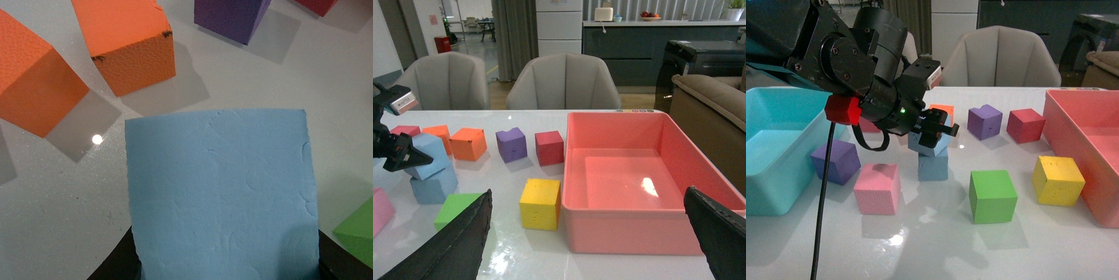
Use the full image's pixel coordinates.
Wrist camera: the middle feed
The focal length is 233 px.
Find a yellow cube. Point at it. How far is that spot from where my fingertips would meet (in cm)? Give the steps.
Where the fingertips would meet: at (578, 195), depth ≈ 10.0 cm
Yellow cube: at (540, 203), depth ≈ 37.0 cm
Forward = object depth - fingertip depth = 37.0 - 10.0 = 27.0 cm
Right of the fingertips ≈ -3.8 cm
Down from the fingertips ≈ 7.5 cm
Distance = √(forward² + right² + down²) = √(27.0² + (-3.8)² + 7.5²) = 28.3 cm
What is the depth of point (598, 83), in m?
0.98
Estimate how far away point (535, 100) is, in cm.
105.4
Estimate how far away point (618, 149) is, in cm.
61.7
